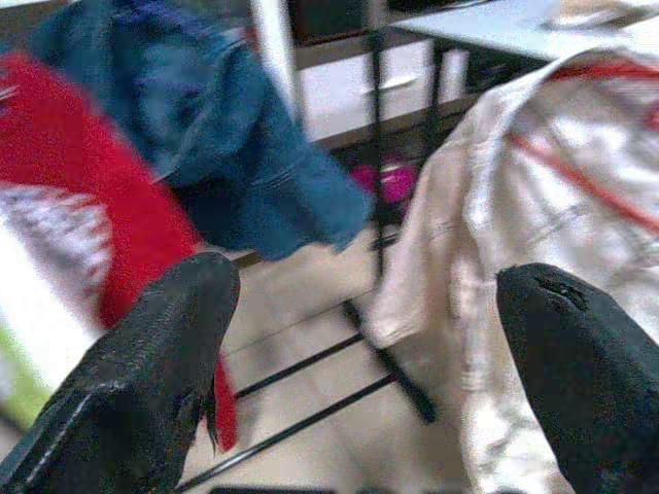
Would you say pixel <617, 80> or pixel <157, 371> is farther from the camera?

Pixel <617, 80>

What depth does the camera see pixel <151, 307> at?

Around 7.1 centimetres

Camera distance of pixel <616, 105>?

Around 32.6 centimetres

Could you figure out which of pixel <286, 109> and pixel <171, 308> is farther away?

Pixel <286, 109>

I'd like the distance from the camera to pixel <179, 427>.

Around 7.1 centimetres

